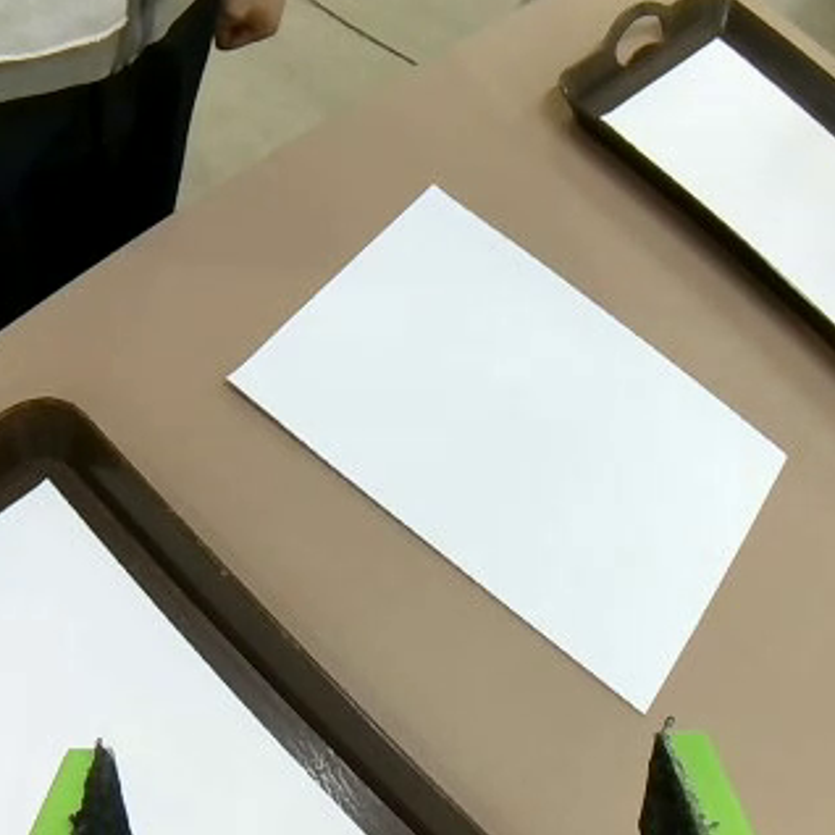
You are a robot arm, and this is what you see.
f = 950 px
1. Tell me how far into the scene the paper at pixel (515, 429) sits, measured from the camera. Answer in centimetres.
I'd estimate 55.3 centimetres.
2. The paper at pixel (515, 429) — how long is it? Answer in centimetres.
close to 29.6 centimetres
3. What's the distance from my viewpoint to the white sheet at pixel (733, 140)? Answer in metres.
0.703 metres.
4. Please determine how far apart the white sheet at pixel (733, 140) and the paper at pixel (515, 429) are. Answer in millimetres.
Approximately 359 millimetres.
